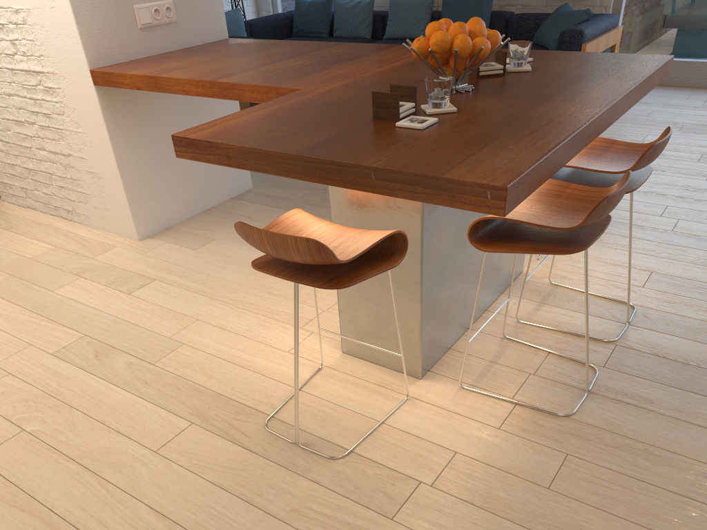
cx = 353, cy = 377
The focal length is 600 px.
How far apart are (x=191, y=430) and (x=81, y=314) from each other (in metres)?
1.14

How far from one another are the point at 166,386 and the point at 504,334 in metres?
1.39

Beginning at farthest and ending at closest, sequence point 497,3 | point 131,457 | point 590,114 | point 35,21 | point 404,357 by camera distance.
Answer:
1. point 497,3
2. point 35,21
3. point 404,357
4. point 131,457
5. point 590,114

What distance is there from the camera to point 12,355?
2.63 metres

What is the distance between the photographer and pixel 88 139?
3.31 metres

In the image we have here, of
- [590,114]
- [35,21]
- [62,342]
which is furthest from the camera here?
[35,21]

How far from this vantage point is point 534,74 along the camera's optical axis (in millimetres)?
2296

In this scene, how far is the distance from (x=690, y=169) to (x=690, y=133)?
0.86 meters

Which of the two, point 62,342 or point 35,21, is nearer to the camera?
point 62,342

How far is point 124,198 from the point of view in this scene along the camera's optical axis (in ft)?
11.2

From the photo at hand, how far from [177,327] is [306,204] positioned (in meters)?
1.52

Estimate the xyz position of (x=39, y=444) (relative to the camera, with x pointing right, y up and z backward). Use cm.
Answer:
(-112, -24, -215)

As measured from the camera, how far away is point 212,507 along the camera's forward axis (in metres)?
1.86

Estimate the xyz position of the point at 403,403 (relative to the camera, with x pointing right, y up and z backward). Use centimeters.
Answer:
(18, -10, -221)

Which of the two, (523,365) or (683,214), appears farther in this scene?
(683,214)

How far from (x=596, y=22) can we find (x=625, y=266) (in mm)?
3423

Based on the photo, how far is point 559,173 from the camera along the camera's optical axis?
2.35 meters

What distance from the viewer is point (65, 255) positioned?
3451 millimetres

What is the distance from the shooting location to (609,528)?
1.71 meters

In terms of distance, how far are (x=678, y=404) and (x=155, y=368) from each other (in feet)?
6.54

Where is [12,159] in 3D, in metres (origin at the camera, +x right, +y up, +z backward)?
(-2.21, 1.41, -3.89)

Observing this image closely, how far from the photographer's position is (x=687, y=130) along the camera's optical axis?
465 cm

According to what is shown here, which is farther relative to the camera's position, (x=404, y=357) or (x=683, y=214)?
(x=683, y=214)
